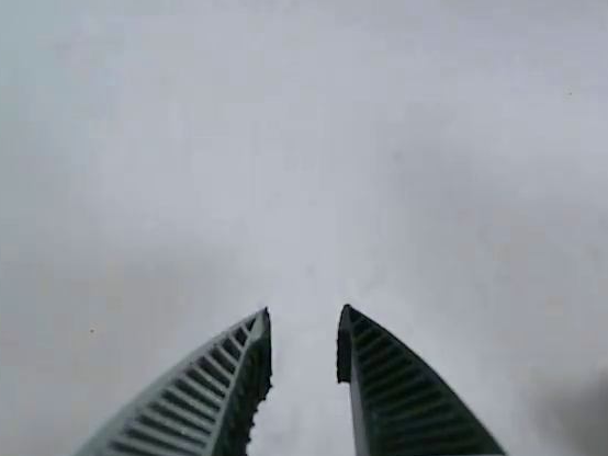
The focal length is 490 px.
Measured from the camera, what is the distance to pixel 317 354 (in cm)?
20.1

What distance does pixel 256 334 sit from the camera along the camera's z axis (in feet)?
0.388

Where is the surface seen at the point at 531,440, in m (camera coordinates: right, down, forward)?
(0.089, 0.083, 0.196)

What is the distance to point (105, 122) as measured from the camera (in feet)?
0.777

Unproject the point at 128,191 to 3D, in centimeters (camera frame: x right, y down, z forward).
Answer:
(-7.9, -1.7, 22.3)

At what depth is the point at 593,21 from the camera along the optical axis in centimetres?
30.1

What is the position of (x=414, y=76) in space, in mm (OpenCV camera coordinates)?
(60, -82, 269)

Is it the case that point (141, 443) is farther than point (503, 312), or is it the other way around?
point (503, 312)

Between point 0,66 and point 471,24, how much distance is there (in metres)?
0.254

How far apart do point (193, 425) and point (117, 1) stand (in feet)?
0.834

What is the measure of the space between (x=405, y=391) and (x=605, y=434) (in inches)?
6.01

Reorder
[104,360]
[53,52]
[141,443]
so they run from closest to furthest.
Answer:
[141,443], [104,360], [53,52]

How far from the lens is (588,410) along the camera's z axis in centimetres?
20.3

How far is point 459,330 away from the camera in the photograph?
21.1cm

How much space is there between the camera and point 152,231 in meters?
0.216

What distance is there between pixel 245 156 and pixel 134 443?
16.9 centimetres

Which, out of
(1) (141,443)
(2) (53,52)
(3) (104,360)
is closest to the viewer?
(1) (141,443)

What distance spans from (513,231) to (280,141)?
4.66 inches

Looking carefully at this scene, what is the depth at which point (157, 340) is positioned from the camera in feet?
0.645

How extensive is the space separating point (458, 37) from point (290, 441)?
0.232m

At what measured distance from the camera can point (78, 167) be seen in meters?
0.225

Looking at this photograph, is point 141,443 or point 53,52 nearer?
point 141,443
